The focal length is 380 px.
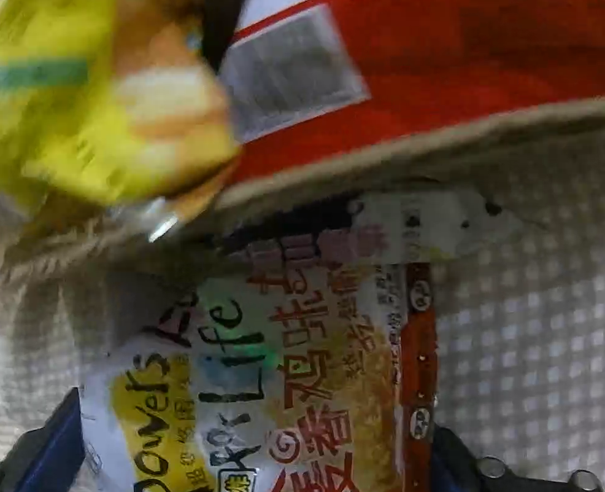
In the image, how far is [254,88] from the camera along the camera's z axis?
6.9cm

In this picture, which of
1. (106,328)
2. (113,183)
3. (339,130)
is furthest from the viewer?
(106,328)

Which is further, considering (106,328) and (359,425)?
(106,328)

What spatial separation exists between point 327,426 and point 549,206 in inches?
3.35

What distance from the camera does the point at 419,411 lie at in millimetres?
85

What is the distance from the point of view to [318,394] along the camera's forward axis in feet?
0.278

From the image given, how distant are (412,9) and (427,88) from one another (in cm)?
1.4

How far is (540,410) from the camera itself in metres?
0.083

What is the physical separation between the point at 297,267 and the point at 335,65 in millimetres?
50

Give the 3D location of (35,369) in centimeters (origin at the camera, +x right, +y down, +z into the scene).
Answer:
(-13.9, 6.3, 15.4)

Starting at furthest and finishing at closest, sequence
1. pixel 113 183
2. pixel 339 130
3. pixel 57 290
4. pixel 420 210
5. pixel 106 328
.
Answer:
pixel 57 290, pixel 106 328, pixel 420 210, pixel 339 130, pixel 113 183

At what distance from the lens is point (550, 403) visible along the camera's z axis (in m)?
0.082

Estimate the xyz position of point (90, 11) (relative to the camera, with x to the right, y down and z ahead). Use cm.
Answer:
(-3.2, -4.0, 4.5)

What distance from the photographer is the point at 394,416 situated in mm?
84

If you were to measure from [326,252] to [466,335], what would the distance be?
0.147ft

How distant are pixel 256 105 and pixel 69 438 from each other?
9.3 cm

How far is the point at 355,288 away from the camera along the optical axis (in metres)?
0.092

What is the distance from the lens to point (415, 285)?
0.095m

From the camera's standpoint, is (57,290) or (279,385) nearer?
(279,385)

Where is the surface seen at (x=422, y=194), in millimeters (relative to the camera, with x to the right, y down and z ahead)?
(29, -13, 88)

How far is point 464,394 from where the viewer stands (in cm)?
9.2

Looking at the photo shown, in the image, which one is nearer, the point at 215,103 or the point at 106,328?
the point at 215,103

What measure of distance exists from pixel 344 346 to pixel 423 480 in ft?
0.136
